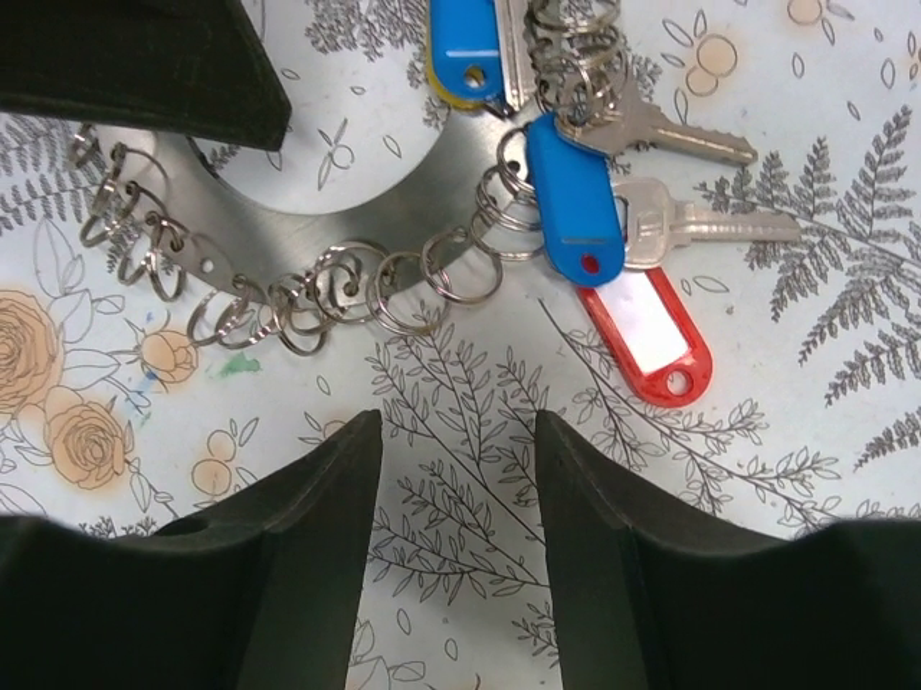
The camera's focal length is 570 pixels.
### With pixel rows counted downward from the top edge, which has the smaller row number, the blue-headed key @ (583, 233) or the blue tag @ (465, 56)?
the blue tag

### Supposing the image were spun a quarter turn four times, would the red tag @ (638, 312) lie to the right or left of the blue tag @ (465, 56)?
right

### Suppose you stand behind the camera facing the same way. Which shoulder, right or left, is the red tag @ (638, 312) closer to?
right

